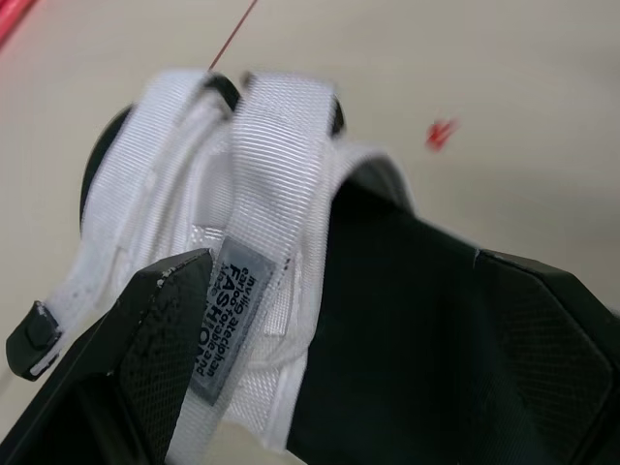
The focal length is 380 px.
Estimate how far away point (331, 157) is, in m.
0.102
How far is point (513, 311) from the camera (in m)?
0.081
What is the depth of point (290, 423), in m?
0.113
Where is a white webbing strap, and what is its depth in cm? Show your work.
Pixel: (281, 126)
Edge pixels: (225, 409), (292, 76)
Size in the image = √((292 − 225)² + (409 − 76)²) = 340 px
True size ≈ 9.5 cm
Distance = focal length × true size ÷ size in the image = 380 × 9.5 ÷ 340 = 10.6 cm
